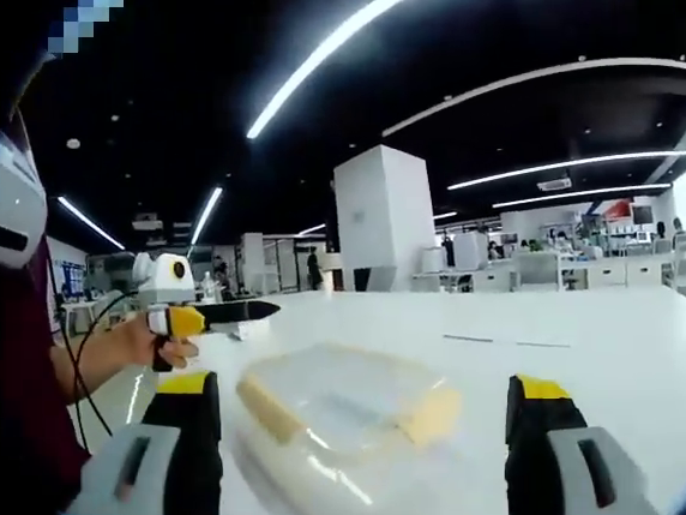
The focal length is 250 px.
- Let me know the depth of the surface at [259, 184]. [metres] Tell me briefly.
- The camera sees the surface at [259, 184] at a depth of 4.595 m.
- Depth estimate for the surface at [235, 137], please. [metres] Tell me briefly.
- The surface at [235, 137] appears at a camera distance of 3.030 m.
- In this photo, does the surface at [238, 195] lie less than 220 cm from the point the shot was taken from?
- no
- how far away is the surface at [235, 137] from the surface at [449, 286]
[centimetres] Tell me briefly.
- Taking depth into account, the surface at [449, 286] and the surface at [235, 137] are 356.1 cm apart.
